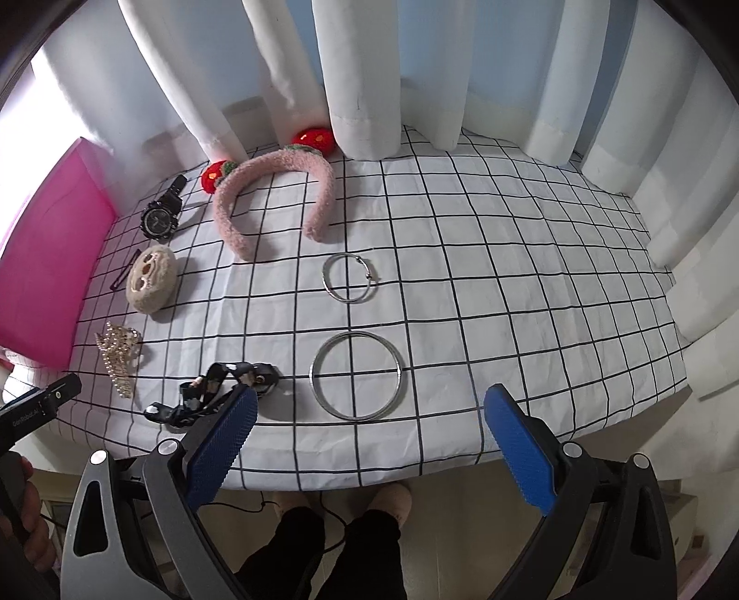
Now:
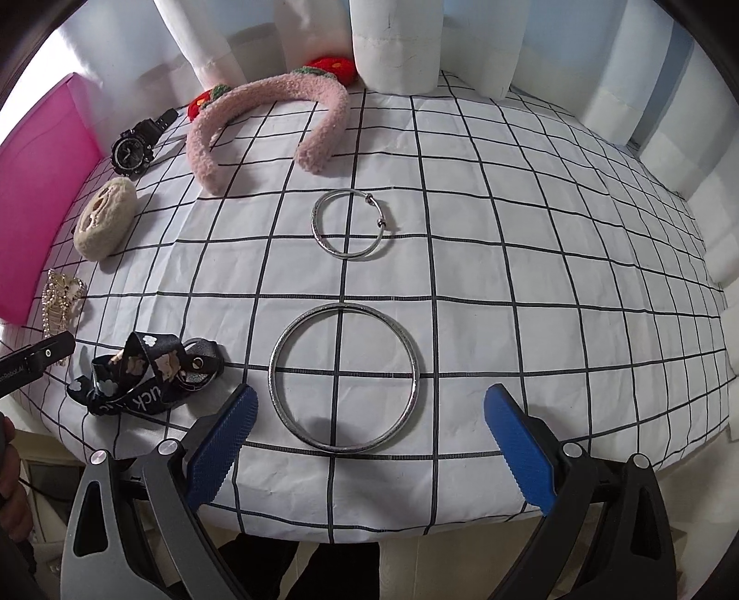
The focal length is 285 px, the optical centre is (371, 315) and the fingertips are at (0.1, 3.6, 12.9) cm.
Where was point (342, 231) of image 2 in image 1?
[344, 284]
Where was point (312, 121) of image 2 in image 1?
[308, 192]
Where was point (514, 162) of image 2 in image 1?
[461, 210]
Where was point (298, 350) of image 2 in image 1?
[326, 362]
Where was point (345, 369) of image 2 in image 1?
[357, 370]
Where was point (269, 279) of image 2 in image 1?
[300, 320]
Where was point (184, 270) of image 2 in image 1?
[236, 318]
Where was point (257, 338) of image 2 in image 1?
[299, 358]
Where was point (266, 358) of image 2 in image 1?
[307, 370]
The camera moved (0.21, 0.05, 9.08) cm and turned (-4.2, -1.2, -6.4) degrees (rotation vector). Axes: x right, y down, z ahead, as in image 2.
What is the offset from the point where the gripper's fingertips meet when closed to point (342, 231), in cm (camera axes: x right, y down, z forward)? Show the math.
In image 1: (344, 284)
Lens distortion: too large to triangulate
Depth by eye: about 16.1 cm
Right of the camera: about -1.7 cm
Down from the camera: about -4.9 cm
Offset = (right, down, depth) - fingertips = (-1.7, -4.9, 16.1) - (0.1, 3.6, 12.9) = (-1.8, -8.5, 3.2) cm
Would the fingertips close on that exact spot? no
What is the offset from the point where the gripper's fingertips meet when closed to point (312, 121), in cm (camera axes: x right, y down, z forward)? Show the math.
In image 1: (308, 192)
Lens distortion: too large to triangulate
Depth by eye: about 20.8 cm
Right of the camera: about -5.3 cm
Down from the camera: about -17.5 cm
Offset = (right, down, depth) - fingertips = (-5.3, -17.5, 20.8) - (0.1, 3.6, 12.9) = (-5.4, -21.1, 7.9) cm
Would the fingertips close on that exact spot? no
